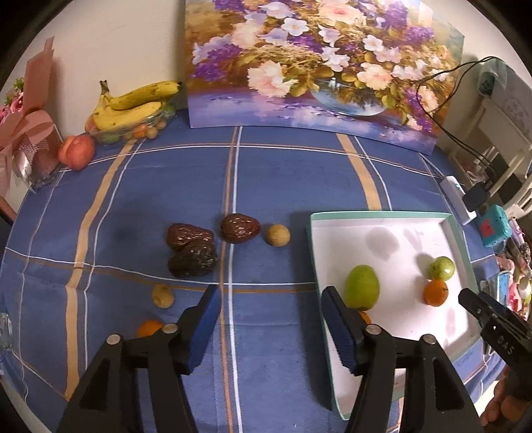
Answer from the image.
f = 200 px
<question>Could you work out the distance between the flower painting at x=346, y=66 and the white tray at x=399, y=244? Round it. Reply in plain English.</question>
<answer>The 3D distance between the flower painting at x=346, y=66 and the white tray at x=399, y=244 comes to 32 cm.</answer>
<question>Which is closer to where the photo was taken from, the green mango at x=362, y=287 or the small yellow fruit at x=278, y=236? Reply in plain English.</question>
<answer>Between the green mango at x=362, y=287 and the small yellow fruit at x=278, y=236, the one more in the foreground is the green mango.</answer>
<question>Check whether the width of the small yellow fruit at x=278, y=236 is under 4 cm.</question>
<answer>Yes.</answer>
